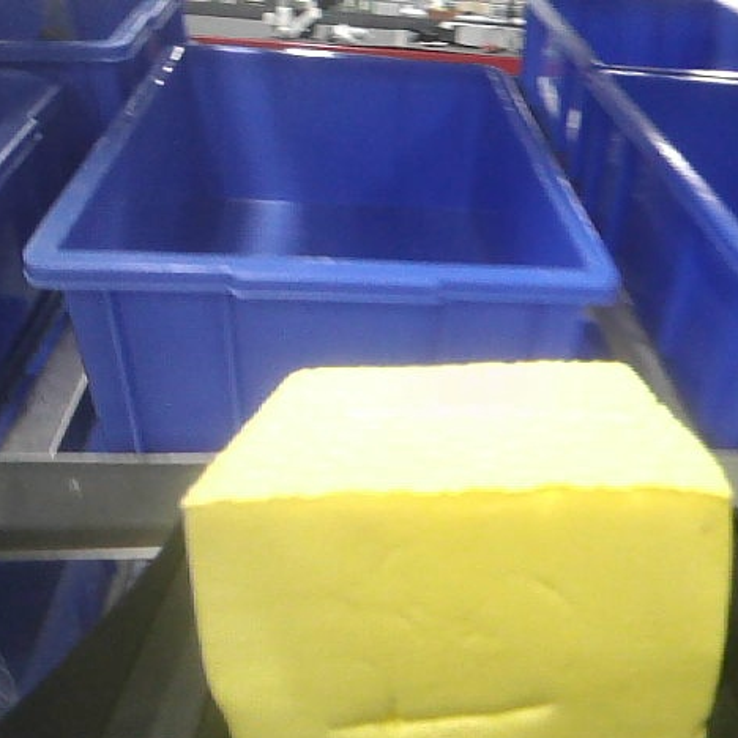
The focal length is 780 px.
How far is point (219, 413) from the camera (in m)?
0.537
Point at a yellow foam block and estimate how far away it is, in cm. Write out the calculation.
Pixel: (459, 538)
Edges: (188, 559), (730, 559)
Size in pixels = 730 - 188 = 542 px
Physical size ≈ 5.6 cm
Depth = focal length * physical size / size in pixels = 780 * 5.6 / 542 = 8.1 cm
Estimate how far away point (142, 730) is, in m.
0.074
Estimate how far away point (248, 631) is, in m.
0.079
